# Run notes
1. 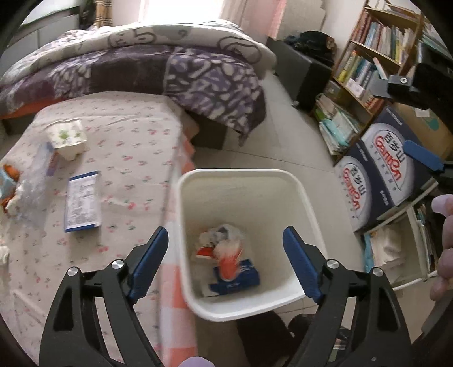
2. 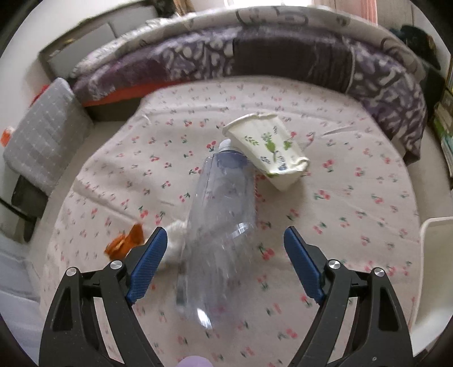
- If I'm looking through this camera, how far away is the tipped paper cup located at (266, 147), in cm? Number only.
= 16.0
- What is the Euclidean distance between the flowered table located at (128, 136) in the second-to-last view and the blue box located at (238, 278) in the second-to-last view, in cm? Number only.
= 39.5
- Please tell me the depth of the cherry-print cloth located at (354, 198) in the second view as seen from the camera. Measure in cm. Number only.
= 16.2
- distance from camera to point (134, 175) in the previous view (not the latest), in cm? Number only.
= 24.4
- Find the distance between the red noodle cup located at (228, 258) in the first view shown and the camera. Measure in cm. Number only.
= 38.2
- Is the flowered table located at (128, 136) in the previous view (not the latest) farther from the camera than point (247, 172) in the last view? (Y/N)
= Y
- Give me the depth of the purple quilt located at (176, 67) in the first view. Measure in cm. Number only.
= 37.8
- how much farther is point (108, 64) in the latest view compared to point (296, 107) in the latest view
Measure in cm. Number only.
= 37.3
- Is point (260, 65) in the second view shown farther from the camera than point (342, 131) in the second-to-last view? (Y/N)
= N
